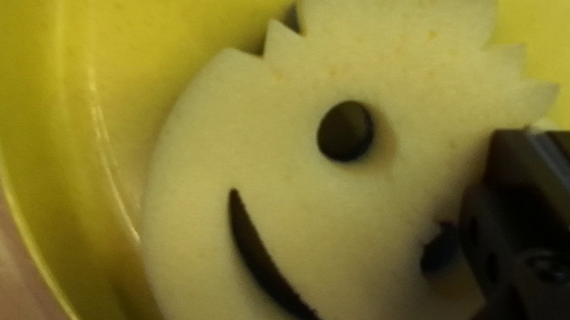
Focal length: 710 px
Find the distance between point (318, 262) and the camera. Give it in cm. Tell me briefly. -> Roughly 15.9 centimetres from the viewpoint.
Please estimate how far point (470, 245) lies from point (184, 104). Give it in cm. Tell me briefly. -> Around 6.9 centimetres.
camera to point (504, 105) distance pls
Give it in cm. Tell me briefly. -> About 15.7 centimetres from the camera.
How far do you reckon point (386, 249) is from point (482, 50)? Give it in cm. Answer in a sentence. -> I get 4.8 centimetres.
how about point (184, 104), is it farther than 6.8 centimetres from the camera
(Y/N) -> Y.
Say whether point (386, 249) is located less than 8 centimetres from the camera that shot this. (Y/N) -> N.
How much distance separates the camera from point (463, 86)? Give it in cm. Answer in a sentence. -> Its depth is about 15.7 centimetres.
